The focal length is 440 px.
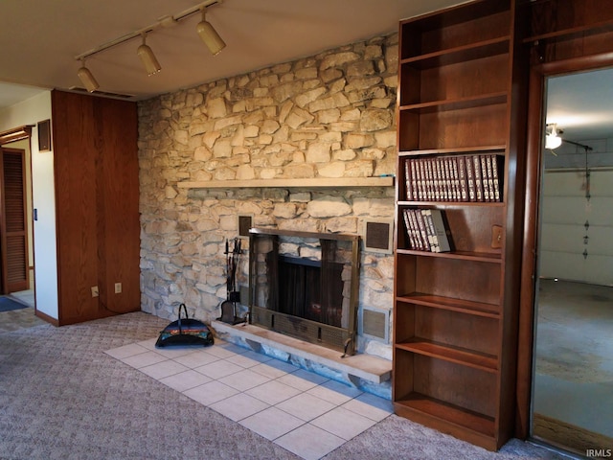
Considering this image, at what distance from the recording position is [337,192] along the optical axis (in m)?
3.13

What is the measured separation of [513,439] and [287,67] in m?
2.88

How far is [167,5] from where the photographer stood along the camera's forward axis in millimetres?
2385

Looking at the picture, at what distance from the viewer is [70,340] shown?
4.01 metres

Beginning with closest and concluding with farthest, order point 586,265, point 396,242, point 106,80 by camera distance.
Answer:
point 396,242 → point 106,80 → point 586,265

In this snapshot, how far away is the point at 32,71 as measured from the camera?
3.64 m

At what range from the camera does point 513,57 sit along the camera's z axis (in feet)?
7.10

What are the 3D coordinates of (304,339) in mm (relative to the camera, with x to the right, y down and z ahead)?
(-18, 819, 3305)

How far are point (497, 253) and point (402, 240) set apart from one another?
525mm

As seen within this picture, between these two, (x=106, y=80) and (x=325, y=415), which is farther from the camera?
(x=106, y=80)

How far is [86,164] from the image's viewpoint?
14.9 ft

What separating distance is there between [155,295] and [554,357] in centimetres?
390

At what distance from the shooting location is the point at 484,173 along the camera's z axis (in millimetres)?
2293

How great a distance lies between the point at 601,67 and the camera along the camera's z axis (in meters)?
2.11

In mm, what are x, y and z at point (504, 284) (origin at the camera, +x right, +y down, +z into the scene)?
(1003, 275, 2244)

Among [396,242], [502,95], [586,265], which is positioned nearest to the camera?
[502,95]

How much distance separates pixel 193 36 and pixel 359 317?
7.08 feet

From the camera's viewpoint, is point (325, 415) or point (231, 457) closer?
point (231, 457)

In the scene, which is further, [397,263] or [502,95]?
[397,263]

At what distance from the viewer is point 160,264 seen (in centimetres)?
473

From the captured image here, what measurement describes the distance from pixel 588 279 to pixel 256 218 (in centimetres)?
493

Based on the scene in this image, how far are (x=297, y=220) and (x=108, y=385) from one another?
178cm

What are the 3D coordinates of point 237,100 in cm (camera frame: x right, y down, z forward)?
(-60, -111, 379)
